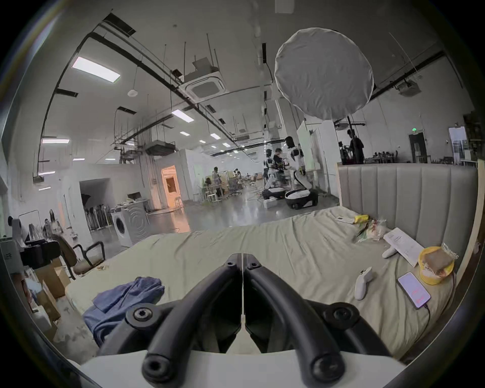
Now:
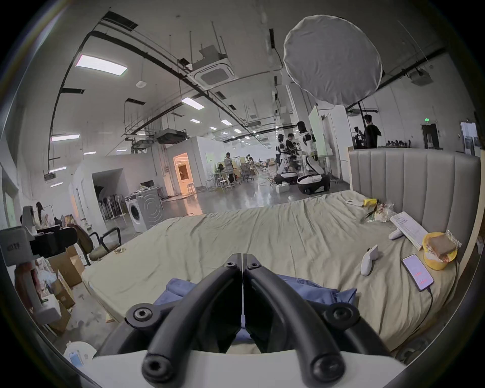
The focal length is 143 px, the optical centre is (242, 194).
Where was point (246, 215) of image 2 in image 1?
[233, 234]
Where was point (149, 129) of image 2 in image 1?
[139, 140]
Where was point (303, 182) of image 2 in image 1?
[291, 196]
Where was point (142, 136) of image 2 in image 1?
[131, 146]
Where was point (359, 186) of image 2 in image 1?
[349, 201]
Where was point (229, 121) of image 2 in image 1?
[218, 135]
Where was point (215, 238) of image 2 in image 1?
[200, 260]
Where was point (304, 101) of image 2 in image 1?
[293, 116]
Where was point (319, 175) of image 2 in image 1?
[307, 190]
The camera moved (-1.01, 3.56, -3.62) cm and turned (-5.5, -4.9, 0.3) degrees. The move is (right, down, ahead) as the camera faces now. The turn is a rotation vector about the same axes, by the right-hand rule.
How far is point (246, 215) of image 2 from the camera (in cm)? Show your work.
In image 1: (233, 234)
Lens distortion: small
Corrected for the turn = (233, 234) rotated by (5.5, 4.9, -0.3) degrees = (245, 219)
Shift in y = 219 - 215 = 4 px, too small to triangulate
Depth by eye ≈ 110.0 cm
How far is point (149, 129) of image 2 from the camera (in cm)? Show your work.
In image 1: (139, 140)
Lens distortion: too large to triangulate
Depth by eye ≈ 629.4 cm
